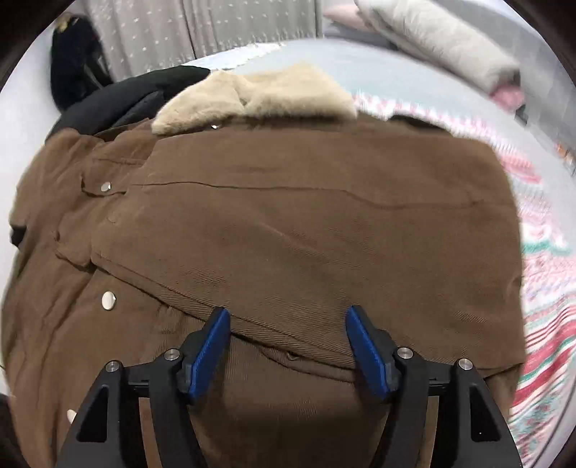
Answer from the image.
what is distance of the spot at pixel column 339, row 227 to the camera
Answer: ~131 mm
The spot at pixel column 309, row 295 nearer to the lens than the spot at pixel column 282, row 139? True or false?
Answer: true
Between the spot at pixel column 257, row 281 and the spot at pixel column 361, row 176, which is at greater depth?
Answer: the spot at pixel column 361, row 176
How far from the camera would you say the spot at pixel column 425, row 297 is?
Answer: ~107 mm
Guess how far the spot at pixel column 322, row 320 is from the lens.
Answer: ~107 mm
From the spot at pixel column 425, row 297, how far is the spot at pixel column 309, row 295?
Answer: ~67 mm
